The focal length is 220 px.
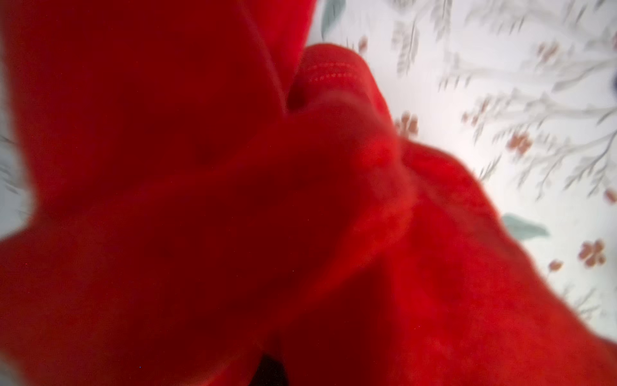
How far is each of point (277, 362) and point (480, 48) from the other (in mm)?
204

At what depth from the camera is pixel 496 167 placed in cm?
14.5

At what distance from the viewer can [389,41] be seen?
0.495ft

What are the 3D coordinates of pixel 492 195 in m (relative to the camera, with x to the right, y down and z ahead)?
(0.124, 0.002, 0.145)

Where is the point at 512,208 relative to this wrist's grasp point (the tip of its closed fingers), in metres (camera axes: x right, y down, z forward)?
(0.137, -0.041, 0.050)

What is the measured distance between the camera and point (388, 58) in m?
0.151

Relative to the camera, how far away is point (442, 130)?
148mm

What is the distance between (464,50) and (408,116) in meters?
0.055

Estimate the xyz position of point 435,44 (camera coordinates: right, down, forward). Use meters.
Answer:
(0.087, -0.095, 0.148)

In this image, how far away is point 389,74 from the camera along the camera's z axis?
0.151 metres

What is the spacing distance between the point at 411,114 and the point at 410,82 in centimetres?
2.0

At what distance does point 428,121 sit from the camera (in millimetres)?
149

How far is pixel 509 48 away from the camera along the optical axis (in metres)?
0.144

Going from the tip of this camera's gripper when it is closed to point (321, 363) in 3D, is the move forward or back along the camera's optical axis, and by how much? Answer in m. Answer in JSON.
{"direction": "back", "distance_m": 0.036}

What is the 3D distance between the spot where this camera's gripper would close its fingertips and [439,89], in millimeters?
157

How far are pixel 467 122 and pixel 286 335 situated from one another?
0.165 meters

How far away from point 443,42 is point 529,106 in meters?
0.069

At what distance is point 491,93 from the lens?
0.145 metres

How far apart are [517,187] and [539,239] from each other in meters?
0.035

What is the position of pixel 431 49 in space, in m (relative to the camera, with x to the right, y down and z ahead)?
(0.084, -0.092, 0.148)

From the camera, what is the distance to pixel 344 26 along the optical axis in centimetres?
15.4
